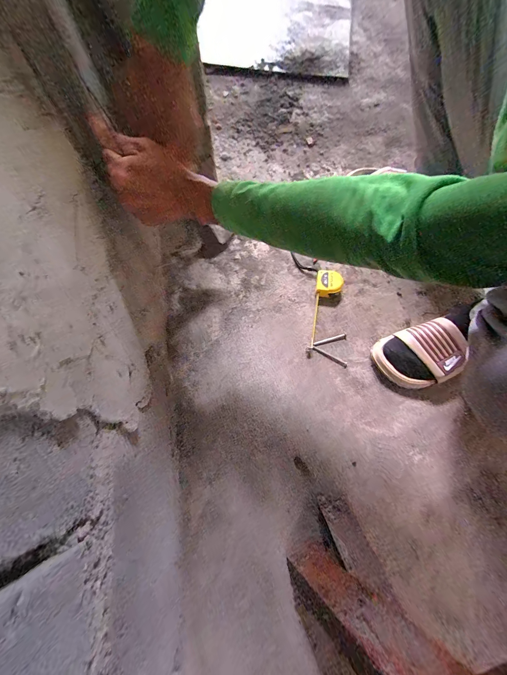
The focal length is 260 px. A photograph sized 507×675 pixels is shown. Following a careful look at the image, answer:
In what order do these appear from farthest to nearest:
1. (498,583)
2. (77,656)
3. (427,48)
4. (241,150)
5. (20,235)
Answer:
(241,150) > (427,48) > (498,583) > (77,656) > (20,235)

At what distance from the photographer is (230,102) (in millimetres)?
791

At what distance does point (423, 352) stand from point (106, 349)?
1.673 feet

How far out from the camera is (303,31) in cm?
92.2

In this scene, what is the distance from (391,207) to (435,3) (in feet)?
1.45

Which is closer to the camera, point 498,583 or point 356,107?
point 498,583

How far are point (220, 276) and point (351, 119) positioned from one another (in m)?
0.66

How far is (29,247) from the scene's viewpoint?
0.20m

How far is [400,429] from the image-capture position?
475 millimetres

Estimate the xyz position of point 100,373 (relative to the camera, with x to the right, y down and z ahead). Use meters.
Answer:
(-0.155, 0.037, 0.265)

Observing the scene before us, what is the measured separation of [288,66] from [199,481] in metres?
1.20

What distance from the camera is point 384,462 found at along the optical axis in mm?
454

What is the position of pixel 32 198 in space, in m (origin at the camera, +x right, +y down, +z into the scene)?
(-0.177, -0.112, 0.210)

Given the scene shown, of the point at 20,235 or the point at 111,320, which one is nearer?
the point at 20,235

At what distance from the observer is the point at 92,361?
9.97 inches

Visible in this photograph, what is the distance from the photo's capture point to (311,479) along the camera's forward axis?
0.43 metres

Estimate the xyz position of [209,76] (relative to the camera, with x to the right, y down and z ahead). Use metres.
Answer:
(-0.134, -0.806, 0.806)

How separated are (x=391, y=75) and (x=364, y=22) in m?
0.33

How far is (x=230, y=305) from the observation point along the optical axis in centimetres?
55.4

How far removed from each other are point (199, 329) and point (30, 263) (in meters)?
0.34

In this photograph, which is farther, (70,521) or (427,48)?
(427,48)

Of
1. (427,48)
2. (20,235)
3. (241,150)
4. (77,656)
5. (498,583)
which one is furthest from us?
(241,150)

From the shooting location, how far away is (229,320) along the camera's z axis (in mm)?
541
